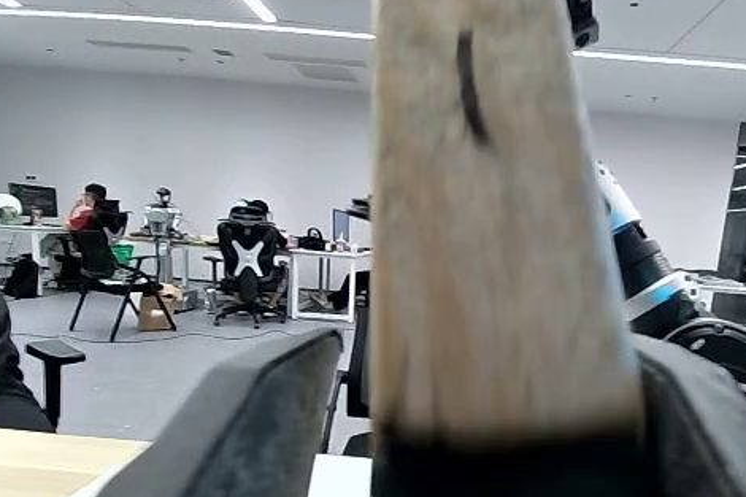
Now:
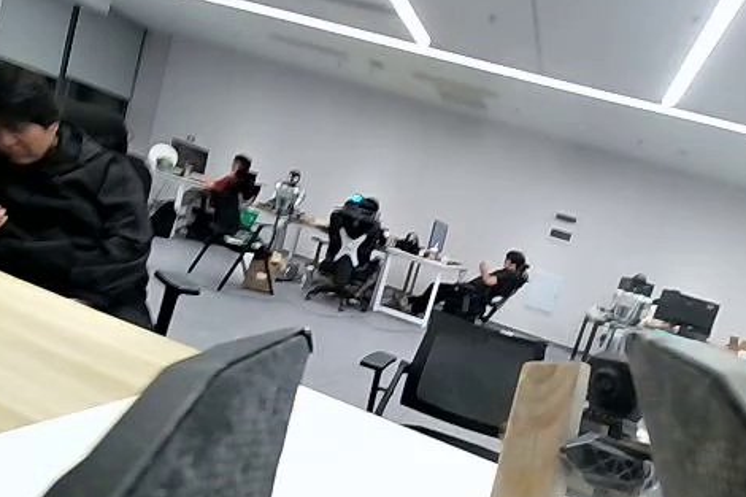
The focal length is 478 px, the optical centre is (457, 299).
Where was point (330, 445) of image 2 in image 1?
out of view
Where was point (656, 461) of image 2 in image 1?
on the gripper
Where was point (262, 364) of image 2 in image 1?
on the gripper
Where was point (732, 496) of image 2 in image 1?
on the gripper
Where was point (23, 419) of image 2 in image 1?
out of view
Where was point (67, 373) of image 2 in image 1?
out of view
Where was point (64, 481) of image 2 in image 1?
on the gripper
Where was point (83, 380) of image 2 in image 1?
out of view
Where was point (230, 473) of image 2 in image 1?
on the gripper
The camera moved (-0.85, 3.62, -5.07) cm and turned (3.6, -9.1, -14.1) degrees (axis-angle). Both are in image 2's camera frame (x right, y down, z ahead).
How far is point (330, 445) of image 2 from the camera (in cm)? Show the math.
Same point in image 1: out of view, so can't triangulate
Depth by eye ≈ 58.8 cm
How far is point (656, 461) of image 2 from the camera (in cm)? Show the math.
Same point in image 1: it moves with the camera, so can't triangulate
Depth by eye ≈ 8.4 cm
